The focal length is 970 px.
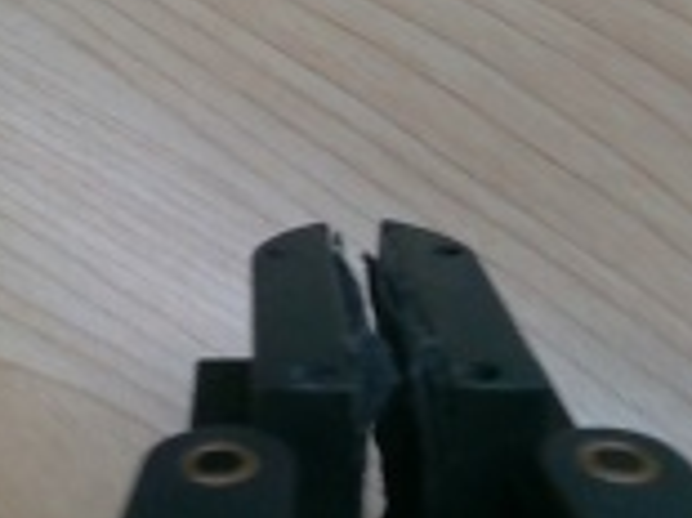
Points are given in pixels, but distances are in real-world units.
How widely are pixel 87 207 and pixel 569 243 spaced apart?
7.4 cm

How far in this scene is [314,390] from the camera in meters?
0.076

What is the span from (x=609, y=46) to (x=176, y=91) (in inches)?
2.84

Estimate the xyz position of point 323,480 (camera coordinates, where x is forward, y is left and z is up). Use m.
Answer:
(0.076, 0.002, -0.017)

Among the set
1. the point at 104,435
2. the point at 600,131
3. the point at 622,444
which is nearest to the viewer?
the point at 622,444

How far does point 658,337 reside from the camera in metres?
0.140

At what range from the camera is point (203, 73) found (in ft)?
0.529

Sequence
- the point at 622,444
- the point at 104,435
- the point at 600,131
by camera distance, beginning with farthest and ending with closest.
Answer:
1. the point at 600,131
2. the point at 104,435
3. the point at 622,444

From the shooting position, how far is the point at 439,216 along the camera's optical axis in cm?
14.9

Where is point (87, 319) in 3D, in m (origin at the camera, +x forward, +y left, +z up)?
(0.141, 0.038, -0.009)

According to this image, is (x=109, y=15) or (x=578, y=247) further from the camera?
(x=109, y=15)

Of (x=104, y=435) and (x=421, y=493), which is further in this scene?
(x=104, y=435)

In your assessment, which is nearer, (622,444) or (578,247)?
(622,444)

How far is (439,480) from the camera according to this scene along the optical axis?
3.01 inches

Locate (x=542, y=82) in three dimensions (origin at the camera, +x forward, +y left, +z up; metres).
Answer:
(0.160, -0.032, 0.029)

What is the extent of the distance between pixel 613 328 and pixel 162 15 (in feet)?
0.299

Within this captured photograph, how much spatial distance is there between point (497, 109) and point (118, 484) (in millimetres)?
82

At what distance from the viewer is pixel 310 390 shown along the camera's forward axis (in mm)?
76

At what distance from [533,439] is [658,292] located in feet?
0.242

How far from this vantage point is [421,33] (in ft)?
0.542

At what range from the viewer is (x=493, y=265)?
0.145m

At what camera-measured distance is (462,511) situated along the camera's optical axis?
77 millimetres
